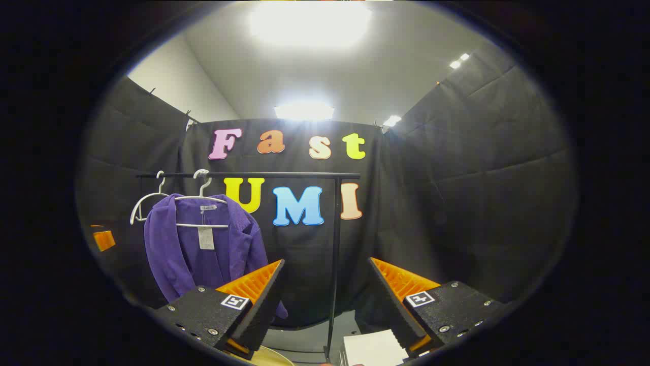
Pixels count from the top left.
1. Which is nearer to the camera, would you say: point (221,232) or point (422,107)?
point (221,232)
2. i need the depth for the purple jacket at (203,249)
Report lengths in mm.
354 mm
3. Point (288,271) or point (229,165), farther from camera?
point (229,165)
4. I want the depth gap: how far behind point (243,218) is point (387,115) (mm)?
2635 mm
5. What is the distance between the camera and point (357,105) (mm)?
2820 mm
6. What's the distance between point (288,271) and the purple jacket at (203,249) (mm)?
700 mm
